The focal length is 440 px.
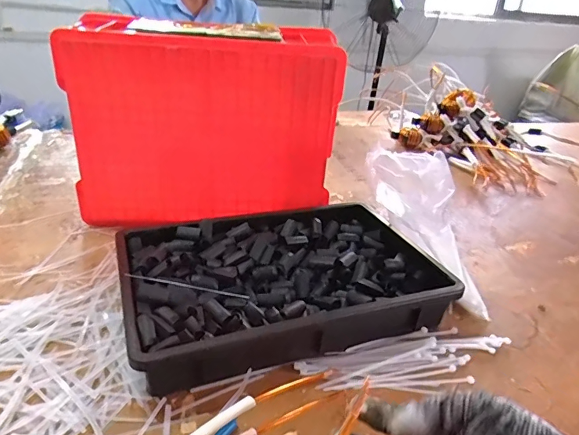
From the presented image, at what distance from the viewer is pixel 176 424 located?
396mm

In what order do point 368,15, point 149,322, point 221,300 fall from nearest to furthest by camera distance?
point 149,322 < point 221,300 < point 368,15

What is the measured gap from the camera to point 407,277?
1.828 ft

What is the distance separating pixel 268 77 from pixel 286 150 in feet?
0.362

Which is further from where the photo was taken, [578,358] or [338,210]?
[338,210]

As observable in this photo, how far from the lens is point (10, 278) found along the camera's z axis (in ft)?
1.852

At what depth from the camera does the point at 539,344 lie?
521 mm

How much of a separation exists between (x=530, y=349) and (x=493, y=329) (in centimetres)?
4.4

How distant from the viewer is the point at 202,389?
43.2cm

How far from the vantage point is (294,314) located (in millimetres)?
479

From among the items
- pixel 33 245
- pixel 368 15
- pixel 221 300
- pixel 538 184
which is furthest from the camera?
pixel 368 15

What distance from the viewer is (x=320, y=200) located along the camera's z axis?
703 millimetres

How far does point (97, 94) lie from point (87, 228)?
21.0 centimetres

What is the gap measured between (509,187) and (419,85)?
1.752 feet

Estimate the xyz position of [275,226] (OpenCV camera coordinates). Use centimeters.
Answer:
(-2.0, 1.3, 63.3)

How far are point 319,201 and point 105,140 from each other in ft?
1.078

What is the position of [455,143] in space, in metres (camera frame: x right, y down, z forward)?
(0.406, -0.181, 1.082)

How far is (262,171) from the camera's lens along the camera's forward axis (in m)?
0.676

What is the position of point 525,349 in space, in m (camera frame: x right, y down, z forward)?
(0.273, 0.153, 0.512)

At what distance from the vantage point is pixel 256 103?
2.060ft

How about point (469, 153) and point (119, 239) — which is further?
point (469, 153)

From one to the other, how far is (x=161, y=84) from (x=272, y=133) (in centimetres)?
16.8

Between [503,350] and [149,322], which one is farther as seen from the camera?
[503,350]
